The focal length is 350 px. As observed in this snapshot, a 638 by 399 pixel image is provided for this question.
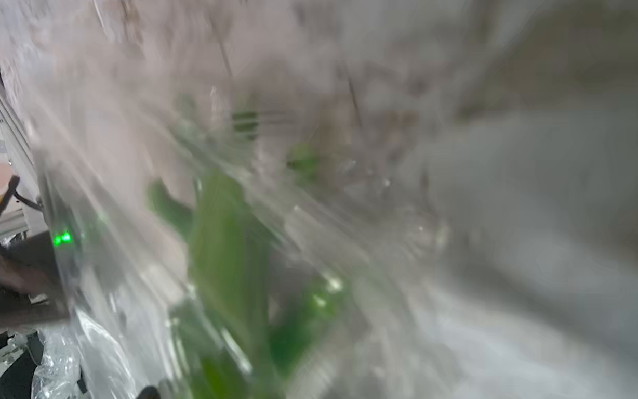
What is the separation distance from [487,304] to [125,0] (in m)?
0.195

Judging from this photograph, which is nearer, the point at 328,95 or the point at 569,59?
the point at 569,59

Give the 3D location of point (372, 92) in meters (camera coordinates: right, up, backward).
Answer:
(0.014, 0.028, -0.105)

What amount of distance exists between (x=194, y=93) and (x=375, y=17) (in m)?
0.090

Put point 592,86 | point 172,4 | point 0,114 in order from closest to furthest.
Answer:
1. point 592,86
2. point 172,4
3. point 0,114

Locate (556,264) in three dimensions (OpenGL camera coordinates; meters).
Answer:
(0.053, -0.014, -0.094)

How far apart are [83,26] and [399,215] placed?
221 millimetres

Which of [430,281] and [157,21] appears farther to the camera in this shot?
[157,21]

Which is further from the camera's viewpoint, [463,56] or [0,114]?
[0,114]

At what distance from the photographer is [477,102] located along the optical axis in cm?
9.2

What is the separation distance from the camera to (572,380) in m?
0.100

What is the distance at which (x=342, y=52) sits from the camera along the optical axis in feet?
0.349

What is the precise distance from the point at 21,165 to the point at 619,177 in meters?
0.618

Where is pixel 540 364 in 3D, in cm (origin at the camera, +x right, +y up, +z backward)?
(5.5, -4.0, -10.4)

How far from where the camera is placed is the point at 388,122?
10.5cm

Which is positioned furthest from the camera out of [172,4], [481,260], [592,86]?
[172,4]

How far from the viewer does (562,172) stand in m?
0.088

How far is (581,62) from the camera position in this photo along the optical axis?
0.263 ft

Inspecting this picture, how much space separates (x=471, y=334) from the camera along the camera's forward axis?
11.2 centimetres

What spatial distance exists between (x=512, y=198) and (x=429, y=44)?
4.0cm

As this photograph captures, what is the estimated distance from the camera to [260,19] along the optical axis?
0.119 m

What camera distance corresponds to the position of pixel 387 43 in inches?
3.89

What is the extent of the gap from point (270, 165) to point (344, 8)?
0.057m
